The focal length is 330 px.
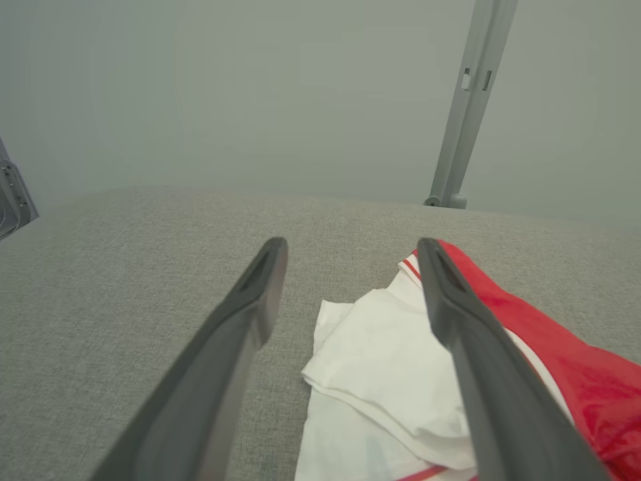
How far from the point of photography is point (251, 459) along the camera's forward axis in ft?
0.55

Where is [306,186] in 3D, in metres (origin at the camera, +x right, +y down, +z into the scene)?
(-0.030, -0.122, 0.727)

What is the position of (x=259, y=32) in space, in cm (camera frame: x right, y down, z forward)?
(-10.7, -36.7, 56.6)

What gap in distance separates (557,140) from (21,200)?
4.080 feet

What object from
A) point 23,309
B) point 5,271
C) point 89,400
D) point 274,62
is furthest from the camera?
point 274,62

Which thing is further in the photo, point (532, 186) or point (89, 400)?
point (532, 186)

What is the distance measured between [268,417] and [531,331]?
172 mm

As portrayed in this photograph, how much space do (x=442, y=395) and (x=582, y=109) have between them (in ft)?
2.29

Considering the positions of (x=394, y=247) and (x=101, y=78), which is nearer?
(x=394, y=247)

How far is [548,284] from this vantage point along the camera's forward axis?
0.911ft

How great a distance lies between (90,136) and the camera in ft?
2.33

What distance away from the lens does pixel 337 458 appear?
0.504 feet

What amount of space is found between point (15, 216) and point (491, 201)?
1171 mm

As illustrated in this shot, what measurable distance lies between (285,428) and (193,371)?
14.0 centimetres

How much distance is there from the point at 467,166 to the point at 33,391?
2.381 ft

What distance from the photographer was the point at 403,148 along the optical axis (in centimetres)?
65.9

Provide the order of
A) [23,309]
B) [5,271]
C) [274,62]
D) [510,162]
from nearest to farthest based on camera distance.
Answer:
1. [23,309]
2. [5,271]
3. [274,62]
4. [510,162]

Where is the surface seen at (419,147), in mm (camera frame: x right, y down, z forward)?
(205, -191, 654)

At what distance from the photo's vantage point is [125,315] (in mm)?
241

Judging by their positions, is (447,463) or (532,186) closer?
(447,463)

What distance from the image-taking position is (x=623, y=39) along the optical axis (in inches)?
20.04

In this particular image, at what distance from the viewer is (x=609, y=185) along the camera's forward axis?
661mm

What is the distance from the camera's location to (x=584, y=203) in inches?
27.30
